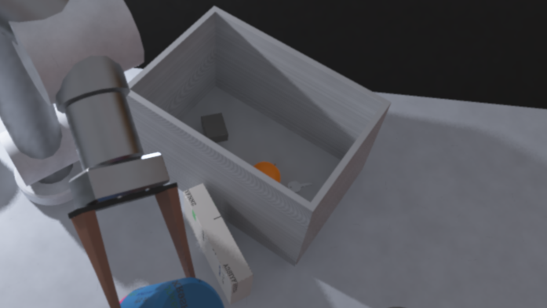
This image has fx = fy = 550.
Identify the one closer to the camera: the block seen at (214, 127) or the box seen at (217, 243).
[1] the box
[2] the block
1
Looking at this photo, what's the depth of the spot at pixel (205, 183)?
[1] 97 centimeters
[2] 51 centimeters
1
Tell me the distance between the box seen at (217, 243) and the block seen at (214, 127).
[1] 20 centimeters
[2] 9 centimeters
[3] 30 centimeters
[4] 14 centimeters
3
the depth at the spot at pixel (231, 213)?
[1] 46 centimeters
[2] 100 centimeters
2
